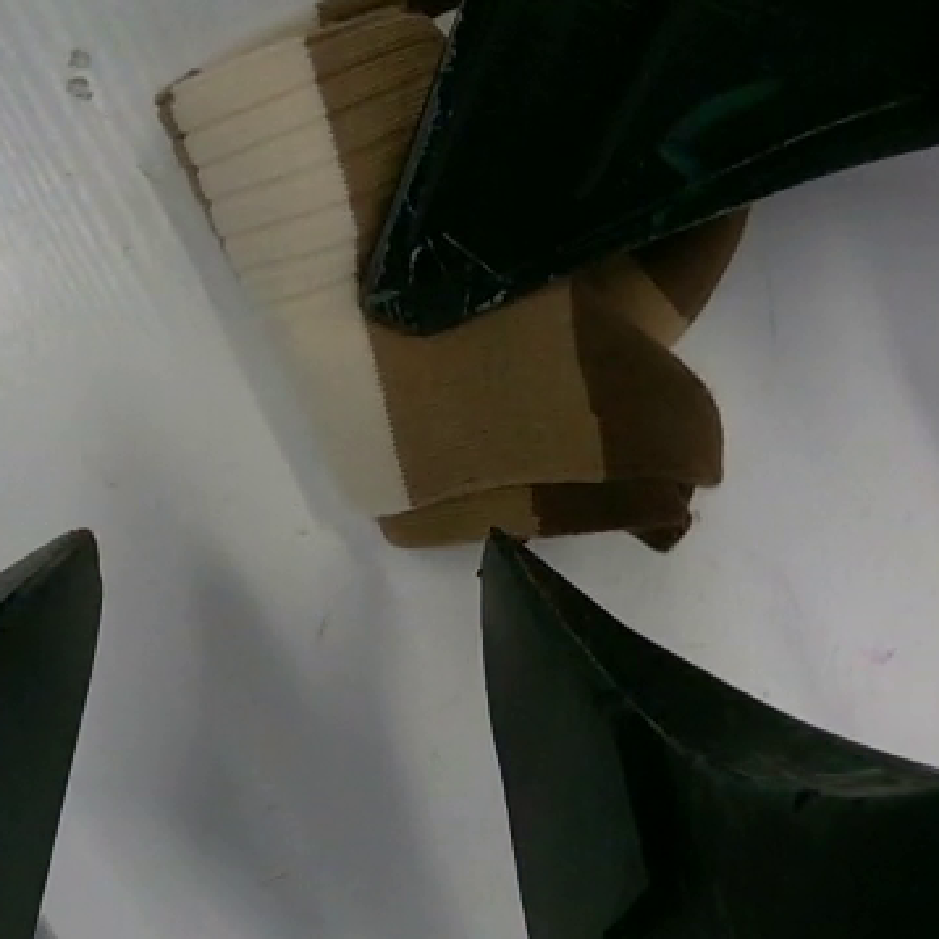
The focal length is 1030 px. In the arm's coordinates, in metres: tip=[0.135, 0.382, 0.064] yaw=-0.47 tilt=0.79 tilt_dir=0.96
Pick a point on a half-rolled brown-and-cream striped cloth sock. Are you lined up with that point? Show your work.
Half-rolled brown-and-cream striped cloth sock: pixel (549, 415)
Spot straight below the gripper: (261, 505)
Gap right in the picture ≈ 0.040 m
Gap up in the picture ≈ 0.021 m
Picture right, in the arm's axes = (cos(yaw), sin(yaw)) = (cos(-0.47), sin(-0.47)) = (0.892, -0.453)
Picture up, in the arm's axes = (-sin(yaw), cos(yaw)) = (0.453, 0.892)
Move = gap right * picture right + gap up * picture up = 0.040 * (0.892, -0.453) + 0.021 * (0.453, 0.892) = (0.045, 0.001) m
New position = tip + move = (0.135, 0.382) + (0.045, 0.001) = (0.180, 0.383) m
Length of the move = sqrt(0.045^2 + 0.001^2) = 0.045 m
Lined up (within 0.02 m)? 0.045 >= 0.02, so no
